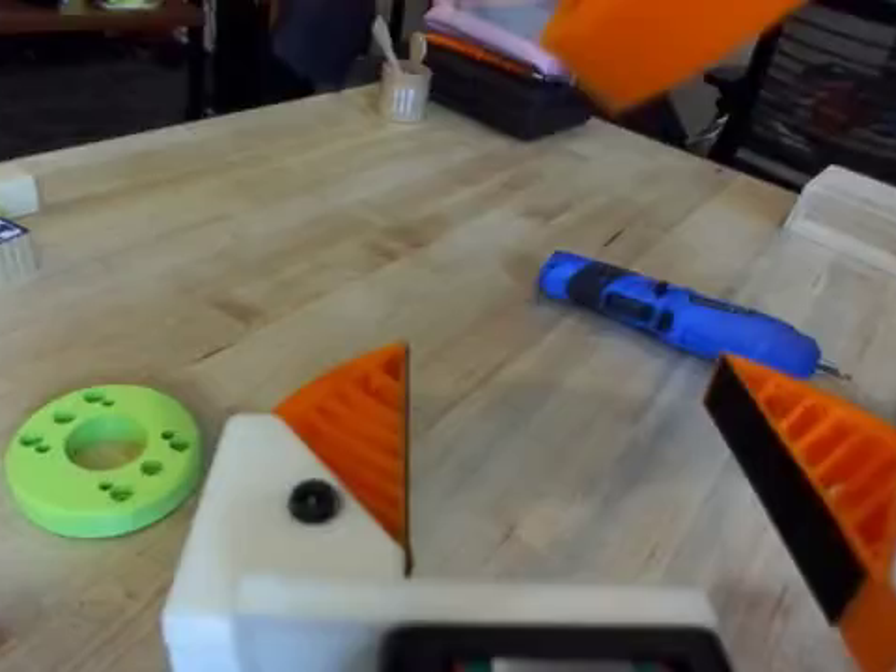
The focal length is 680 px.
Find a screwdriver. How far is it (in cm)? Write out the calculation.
Location: (710, 327)
Edges: (539, 272), (838, 369)
Apparent size = sqrt((838 - 539)^2 + (369 - 272)^2) = 314 px
Actual size ≈ 25.1 cm
Distance = focal length * actual size / apparent size = 680 * 25.1 / 314 = 54.4 cm
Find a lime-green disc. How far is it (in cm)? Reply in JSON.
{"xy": [83, 501], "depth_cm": 31.5}
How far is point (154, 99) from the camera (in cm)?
308.0
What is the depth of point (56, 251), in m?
0.507
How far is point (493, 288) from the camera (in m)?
0.561
